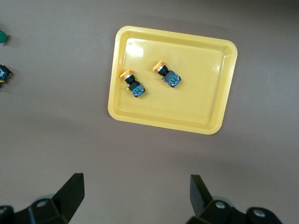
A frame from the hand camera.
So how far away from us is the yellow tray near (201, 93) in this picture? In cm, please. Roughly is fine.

Roughly 54 centimeters from the viewpoint.

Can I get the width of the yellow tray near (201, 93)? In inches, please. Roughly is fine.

Something like 13 inches.

